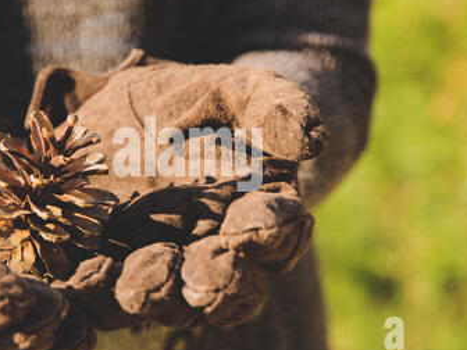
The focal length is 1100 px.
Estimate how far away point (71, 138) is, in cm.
62.6
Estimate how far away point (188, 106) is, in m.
0.631
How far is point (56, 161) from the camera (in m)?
0.611
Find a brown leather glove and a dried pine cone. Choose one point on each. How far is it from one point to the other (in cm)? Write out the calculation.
Brown leather glove: at (199, 209), depth: about 60.2 cm
Dried pine cone: at (41, 200), depth: about 60.7 cm
Difference across the image: about 8.7 cm
Depth difference = 60.7 - 60.2 = 0.5 cm
Total distance = sqrt(difference across the image^2 + depth difference^2) = sqrt(8.7^2 + 0.5^2) = 8.7 cm
